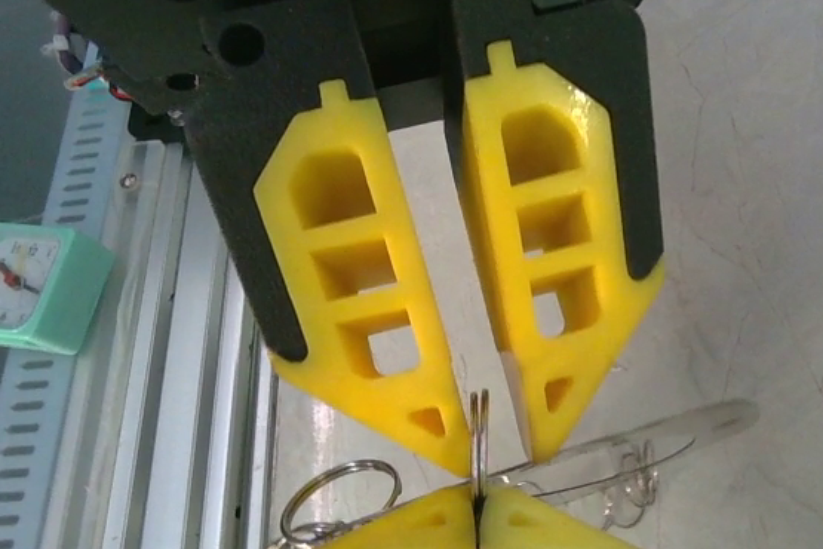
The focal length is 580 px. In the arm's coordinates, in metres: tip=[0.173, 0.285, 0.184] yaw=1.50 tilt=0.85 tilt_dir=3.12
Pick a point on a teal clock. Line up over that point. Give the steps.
Teal clock: pixel (54, 269)
Spot straight below the gripper: (497, 533)
Error right in the picture: about -0.216 m
Error up in the picture: about 0.123 m
Picture right, in the arm's axes = (cos(yaw), sin(yaw)) = (cos(1.50), sin(1.50)) = (0.071, 0.997)
Picture up, in the arm's axes = (-sin(yaw), cos(yaw)) = (-0.997, 0.071)
Move = error right * picture right + error up * picture up = -0.216 * (0.071, 0.997) + 0.123 * (-0.997, 0.071) = (-0.138, -0.207) m
New position = tip + move = (0.173, 0.285) + (-0.138, -0.207) = (0.035, 0.078) m
Distance to move = sqrt((-0.138)^2 + (-0.207)^2) = 0.249 m
Lined up already (within 0.02 m)? 0.249 >= 0.02, so no
